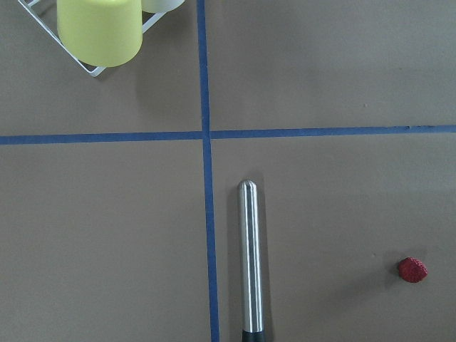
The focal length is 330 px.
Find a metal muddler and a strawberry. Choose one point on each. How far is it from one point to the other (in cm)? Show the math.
Metal muddler: at (249, 261), depth ≈ 39.0 cm
Strawberry: at (412, 271), depth ≈ 40.2 cm
Offset across the image ≈ 20.1 cm
Depth offset = 40.2 - 39.0 = 1.2 cm
Straight-line distance = √(offset across the image² + depth offset²) = √(20.1² + 1.2²) = 20.1 cm
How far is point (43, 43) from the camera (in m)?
0.384
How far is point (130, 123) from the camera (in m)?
0.391
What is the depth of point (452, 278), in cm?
43.0
